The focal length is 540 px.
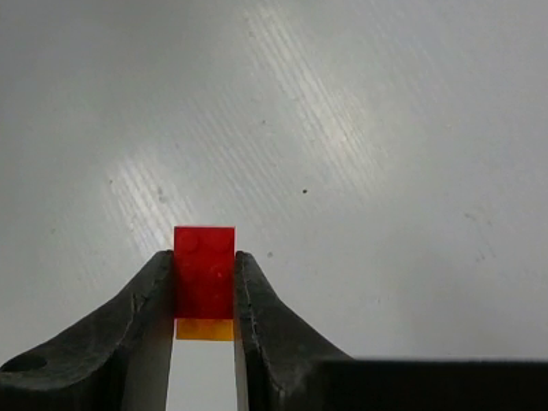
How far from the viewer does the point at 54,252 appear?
33.4 cm

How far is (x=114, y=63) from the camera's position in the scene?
339 millimetres

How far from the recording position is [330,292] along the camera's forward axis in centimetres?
30.5

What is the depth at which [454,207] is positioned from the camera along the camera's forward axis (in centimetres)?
30.0

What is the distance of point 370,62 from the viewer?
31.4 cm

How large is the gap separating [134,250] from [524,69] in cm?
24.3

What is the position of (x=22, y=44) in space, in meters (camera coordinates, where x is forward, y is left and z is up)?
(0.352, 0.172, 0.110)

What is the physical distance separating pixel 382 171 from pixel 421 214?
0.102ft

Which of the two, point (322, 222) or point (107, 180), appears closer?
point (322, 222)

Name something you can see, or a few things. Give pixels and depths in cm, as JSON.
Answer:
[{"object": "studded red brick", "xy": [204, 256], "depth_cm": 13.8}]

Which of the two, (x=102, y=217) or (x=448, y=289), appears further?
(x=102, y=217)

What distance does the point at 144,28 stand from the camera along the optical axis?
33.8cm

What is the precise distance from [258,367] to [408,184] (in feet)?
0.921

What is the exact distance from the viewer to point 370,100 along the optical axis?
312 mm

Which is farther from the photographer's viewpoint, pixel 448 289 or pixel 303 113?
pixel 303 113

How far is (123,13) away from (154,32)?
0.026 metres

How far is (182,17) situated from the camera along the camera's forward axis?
33.5 centimetres

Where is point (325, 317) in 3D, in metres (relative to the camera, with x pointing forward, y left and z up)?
(0.305, -0.028, -0.062)
